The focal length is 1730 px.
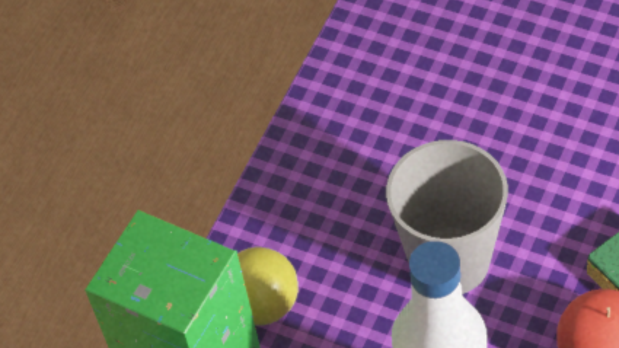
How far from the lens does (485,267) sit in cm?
125.1

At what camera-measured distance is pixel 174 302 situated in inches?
41.48

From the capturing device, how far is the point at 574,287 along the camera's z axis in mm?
1261

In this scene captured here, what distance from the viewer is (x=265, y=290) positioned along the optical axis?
122.5 cm

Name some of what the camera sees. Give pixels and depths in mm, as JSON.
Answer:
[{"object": "cup", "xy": [449, 203], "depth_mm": 1271}]

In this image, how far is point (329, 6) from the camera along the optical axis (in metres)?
2.46

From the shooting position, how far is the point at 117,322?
3.554ft

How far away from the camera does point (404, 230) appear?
1192 mm
